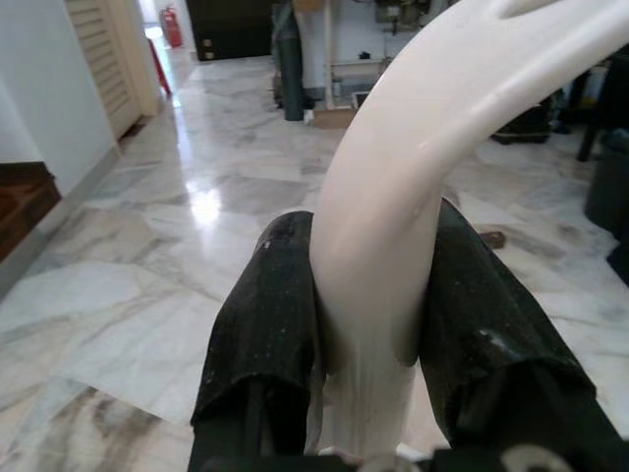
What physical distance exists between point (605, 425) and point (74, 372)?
3.883 ft

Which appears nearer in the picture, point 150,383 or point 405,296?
point 405,296

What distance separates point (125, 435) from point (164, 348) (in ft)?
0.738

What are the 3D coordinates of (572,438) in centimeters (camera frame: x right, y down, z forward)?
(4.8, 3.8, 7.3)

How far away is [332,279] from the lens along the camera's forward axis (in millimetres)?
63

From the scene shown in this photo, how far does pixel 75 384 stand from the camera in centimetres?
97.6

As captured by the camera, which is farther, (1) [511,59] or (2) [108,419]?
(2) [108,419]

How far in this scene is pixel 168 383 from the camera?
963 millimetres

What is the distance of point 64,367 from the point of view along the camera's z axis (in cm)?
101.8

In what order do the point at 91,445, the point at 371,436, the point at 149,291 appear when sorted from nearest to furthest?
the point at 371,436 < the point at 91,445 < the point at 149,291

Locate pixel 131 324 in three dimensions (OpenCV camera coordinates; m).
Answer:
(-0.518, 0.265, 1.123)

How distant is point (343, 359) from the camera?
7.2 centimetres

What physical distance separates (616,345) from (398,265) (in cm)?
119.1

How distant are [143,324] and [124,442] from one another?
331 millimetres

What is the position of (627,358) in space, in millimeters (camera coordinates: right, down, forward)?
(738, 298, 934)

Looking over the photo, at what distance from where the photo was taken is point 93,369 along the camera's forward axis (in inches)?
39.76

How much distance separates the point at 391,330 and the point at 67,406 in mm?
1120

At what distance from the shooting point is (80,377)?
0.994 metres

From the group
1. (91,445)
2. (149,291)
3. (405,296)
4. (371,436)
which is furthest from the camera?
(149,291)

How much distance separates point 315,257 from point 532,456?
2.28 inches

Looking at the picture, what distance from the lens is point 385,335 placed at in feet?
0.222

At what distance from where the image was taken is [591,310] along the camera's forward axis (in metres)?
1.066

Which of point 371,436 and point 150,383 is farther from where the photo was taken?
point 150,383
